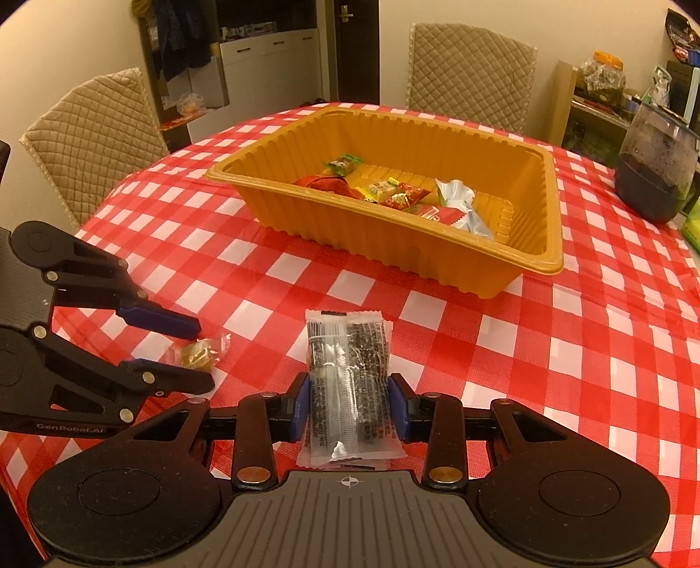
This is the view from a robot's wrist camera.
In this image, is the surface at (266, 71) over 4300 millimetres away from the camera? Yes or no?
no

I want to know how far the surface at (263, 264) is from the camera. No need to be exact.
approx. 257 millimetres

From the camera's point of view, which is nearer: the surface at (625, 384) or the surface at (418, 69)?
the surface at (625, 384)

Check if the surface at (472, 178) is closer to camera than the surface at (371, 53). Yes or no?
yes

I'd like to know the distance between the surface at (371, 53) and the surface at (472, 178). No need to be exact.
approx. 2965 millimetres

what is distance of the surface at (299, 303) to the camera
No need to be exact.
approx. 230 millimetres

